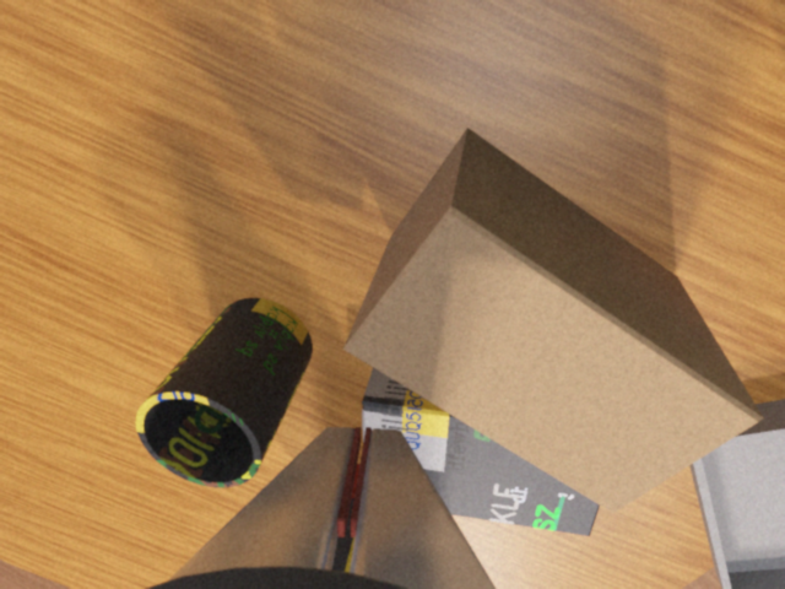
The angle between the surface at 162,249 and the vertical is 90°.
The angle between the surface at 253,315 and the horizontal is 89°.
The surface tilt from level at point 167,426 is 90°.
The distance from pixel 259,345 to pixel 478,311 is 2.9 inches.
